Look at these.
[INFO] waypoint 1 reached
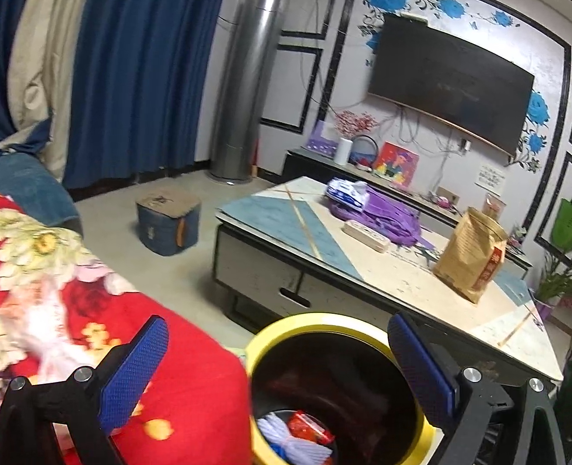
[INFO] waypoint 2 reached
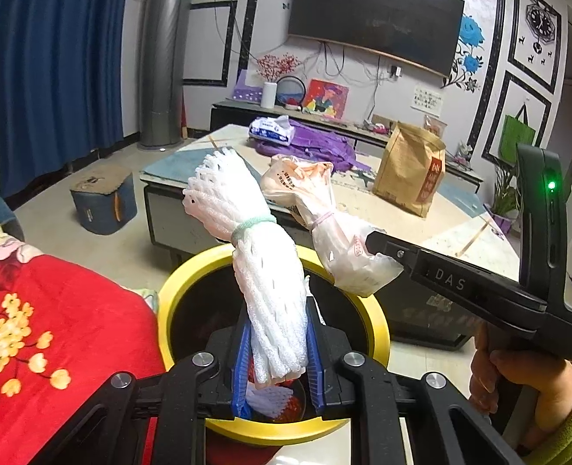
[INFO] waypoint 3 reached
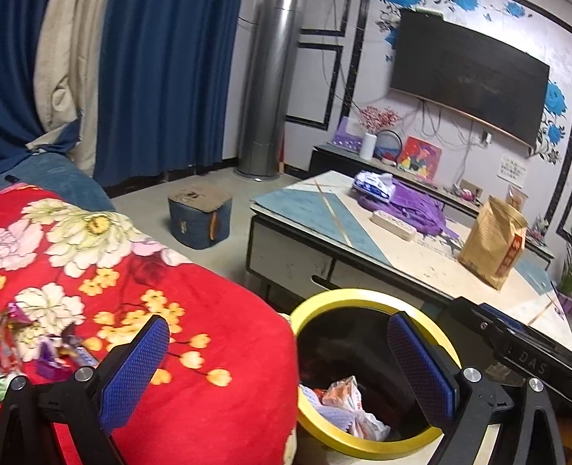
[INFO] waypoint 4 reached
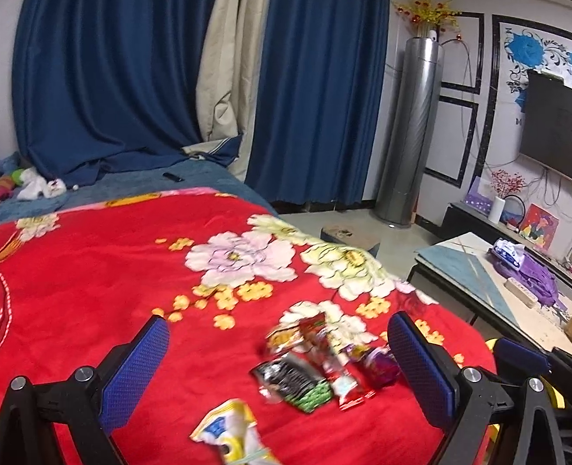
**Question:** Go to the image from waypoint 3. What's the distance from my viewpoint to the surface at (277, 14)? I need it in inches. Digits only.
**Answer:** 66.9

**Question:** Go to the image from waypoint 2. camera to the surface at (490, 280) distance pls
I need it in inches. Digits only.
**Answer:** 4.0

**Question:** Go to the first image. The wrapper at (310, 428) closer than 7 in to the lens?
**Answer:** No

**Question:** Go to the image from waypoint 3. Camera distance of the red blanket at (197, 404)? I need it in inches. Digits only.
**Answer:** 6.2

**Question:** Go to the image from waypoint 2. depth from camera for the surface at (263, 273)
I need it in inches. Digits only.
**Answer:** 4.4

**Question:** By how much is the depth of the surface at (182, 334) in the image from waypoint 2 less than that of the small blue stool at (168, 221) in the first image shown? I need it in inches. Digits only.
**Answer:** 32.5

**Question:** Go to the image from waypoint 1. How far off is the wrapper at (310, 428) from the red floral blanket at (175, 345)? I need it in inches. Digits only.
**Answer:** 14.8

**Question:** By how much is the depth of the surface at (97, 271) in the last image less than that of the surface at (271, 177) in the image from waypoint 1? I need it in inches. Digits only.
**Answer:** 87.5

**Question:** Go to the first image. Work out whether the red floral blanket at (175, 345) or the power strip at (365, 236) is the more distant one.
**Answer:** power strip

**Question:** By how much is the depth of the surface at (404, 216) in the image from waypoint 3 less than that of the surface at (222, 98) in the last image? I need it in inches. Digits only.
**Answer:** 18.7

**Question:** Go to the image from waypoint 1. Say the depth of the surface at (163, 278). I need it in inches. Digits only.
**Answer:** 42.8

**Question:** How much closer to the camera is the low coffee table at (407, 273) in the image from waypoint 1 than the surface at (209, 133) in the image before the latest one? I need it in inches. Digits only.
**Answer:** 51.5

